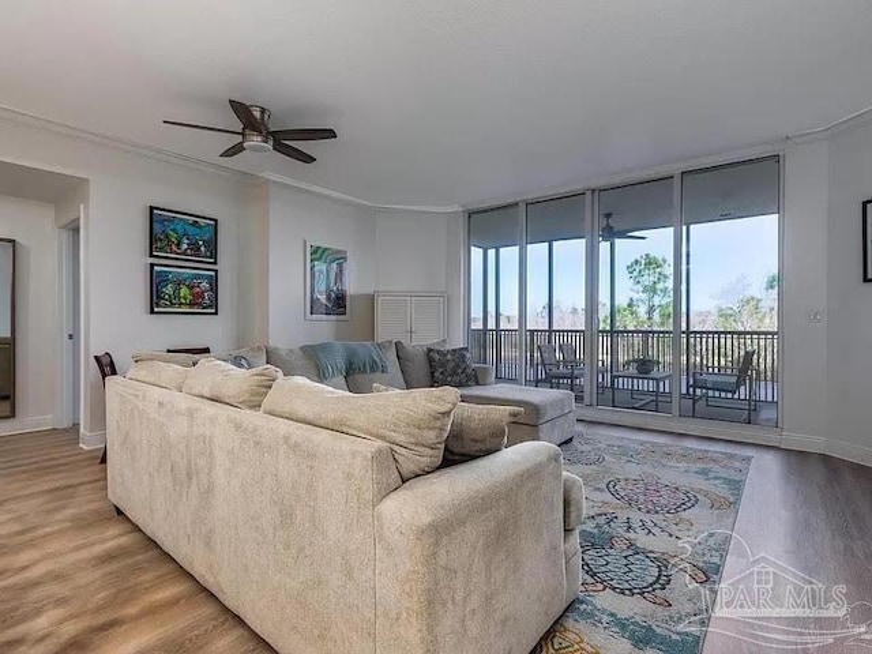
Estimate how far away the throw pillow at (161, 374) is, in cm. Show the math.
Opposite edges: (130, 366), (185, 380)
Physical size ≈ 27.5 cm
Apparent size = √((185 − 130)² + (380 − 366)²) = 57 px
Focal length ≈ 470 px
Depth = focal length × physical size / apparent size = 470 × 27.5 / 57 = 226.8 cm
